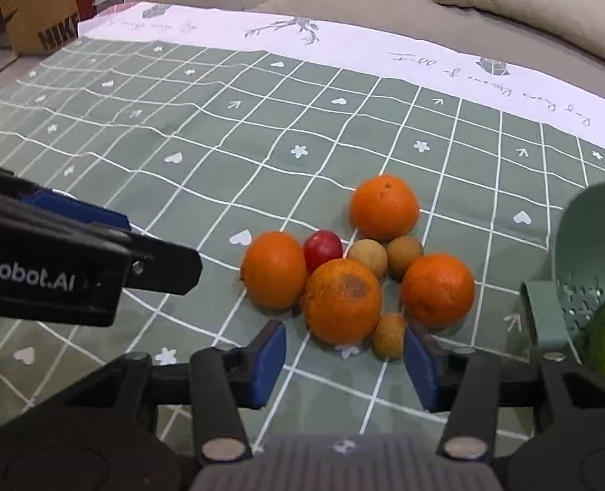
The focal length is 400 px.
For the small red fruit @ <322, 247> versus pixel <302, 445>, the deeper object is the small red fruit @ <322, 247>.
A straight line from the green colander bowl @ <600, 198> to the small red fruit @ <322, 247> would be 18.0 cm long.
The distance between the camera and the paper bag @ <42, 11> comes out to 138.2 cm.
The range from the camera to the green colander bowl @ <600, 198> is 20.8 cm.
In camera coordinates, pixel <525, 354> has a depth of 22.1 cm.
